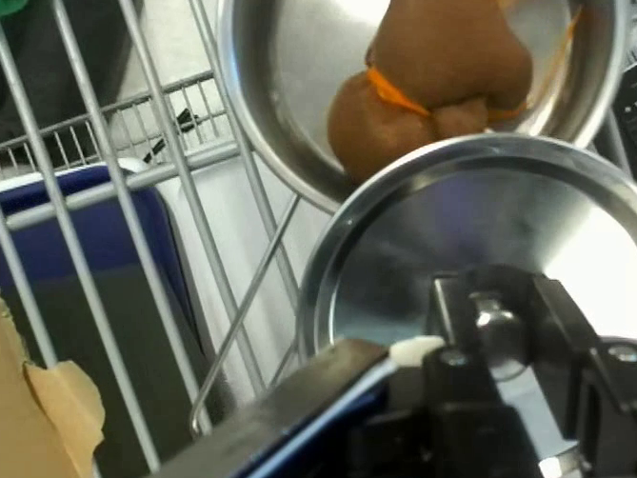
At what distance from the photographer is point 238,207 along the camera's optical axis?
2.138 ft

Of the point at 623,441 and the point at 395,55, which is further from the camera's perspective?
the point at 395,55

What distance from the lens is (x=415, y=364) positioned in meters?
0.131

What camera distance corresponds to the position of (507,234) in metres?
0.179

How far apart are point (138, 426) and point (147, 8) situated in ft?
2.704

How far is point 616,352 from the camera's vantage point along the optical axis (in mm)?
125

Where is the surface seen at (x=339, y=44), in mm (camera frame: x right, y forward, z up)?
(6, 195, 54)

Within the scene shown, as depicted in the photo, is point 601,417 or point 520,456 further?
point 601,417

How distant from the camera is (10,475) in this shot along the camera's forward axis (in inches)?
8.20

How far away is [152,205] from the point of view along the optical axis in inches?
25.15

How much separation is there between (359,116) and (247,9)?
0.043m

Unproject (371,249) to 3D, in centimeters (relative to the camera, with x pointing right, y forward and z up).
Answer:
(1.4, 18.3, -0.3)

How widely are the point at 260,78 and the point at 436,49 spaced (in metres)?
0.052

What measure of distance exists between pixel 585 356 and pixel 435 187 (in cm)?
6.3

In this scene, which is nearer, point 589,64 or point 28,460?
point 589,64

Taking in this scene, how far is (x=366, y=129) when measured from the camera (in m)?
0.175

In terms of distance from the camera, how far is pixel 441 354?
4.89 inches
